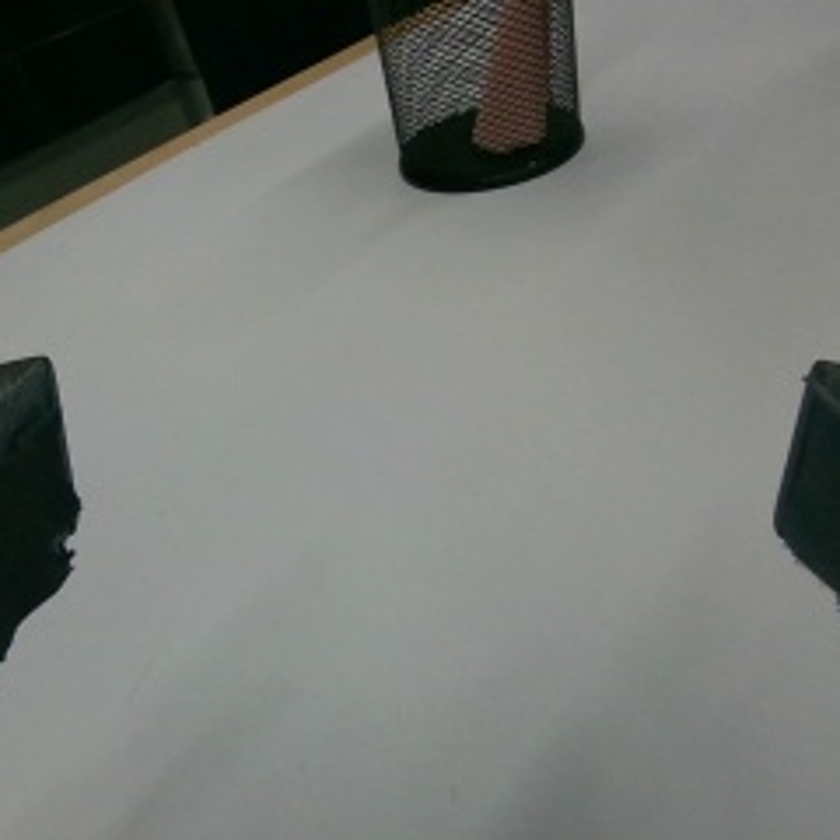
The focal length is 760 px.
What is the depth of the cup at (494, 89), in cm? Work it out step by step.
Physical span ≈ 7.7 cm
Opposite edges: (389, 99), (574, 83)
Apparent span = √((574 - 389)² + (99 - 83)²) = 186 px
Distance from the camera = focal length · physical span / apparent span = 760 · 7.7 / 186 = 31.5 cm
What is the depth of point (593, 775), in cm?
12.8
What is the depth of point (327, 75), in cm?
56.8
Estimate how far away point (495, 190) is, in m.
0.316
